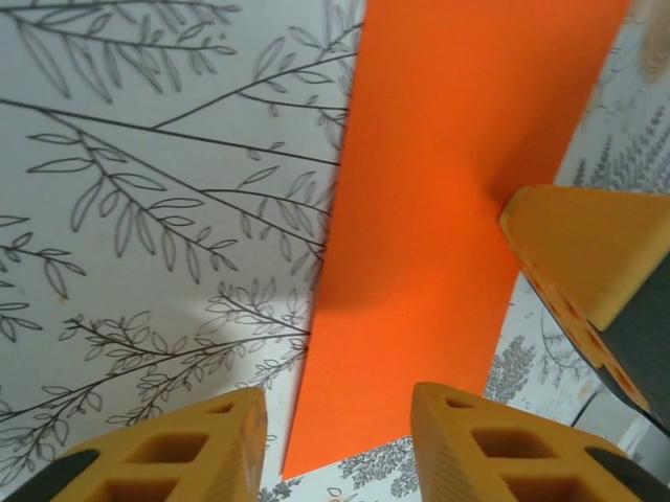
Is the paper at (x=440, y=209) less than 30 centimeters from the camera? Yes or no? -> Yes.
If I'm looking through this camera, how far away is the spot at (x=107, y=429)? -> Roughly 8.5 centimeters.
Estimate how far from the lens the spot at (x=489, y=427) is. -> Roughly 7.1 centimeters.
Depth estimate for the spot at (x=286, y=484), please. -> Roughly 12.8 centimeters.
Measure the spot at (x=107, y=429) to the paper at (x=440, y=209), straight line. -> Roughly 9.9 centimeters.
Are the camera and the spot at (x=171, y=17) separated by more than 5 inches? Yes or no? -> No.
